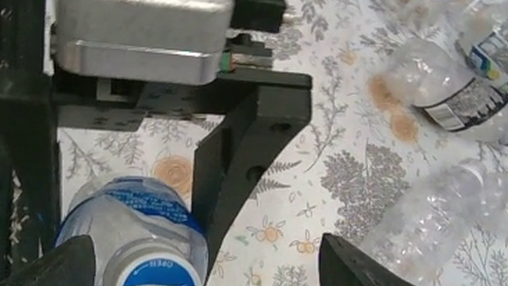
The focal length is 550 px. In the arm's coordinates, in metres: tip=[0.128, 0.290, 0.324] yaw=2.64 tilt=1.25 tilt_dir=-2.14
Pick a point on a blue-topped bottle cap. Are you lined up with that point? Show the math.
Blue-topped bottle cap: at (153, 282)
Going straight down, the gripper lands at: (188, 269)
Error right in the image ≈ -0.011 m
Error up in the image ≈ -0.005 m
Image right, in the arm's axes = (cos(yaw), sin(yaw)) = (cos(2.64), sin(2.64)) = (-0.877, 0.481)
Image up, in the arm's axes = (-sin(yaw), cos(yaw)) = (-0.481, -0.877)
Move = error right × image right + error up × image up = -0.011 × (-0.877, 0.481) + (-0.005) × (-0.481, -0.877) = (0.012, -0.001) m
Target = tip + move = (0.128, 0.290) + (0.012, -0.001) = (0.140, 0.289) m
Length of the move = √(0.012² + (-0.001)²) = 0.012 m
Lined up (within 0.02 m)? 0.012 < 0.02, so yes
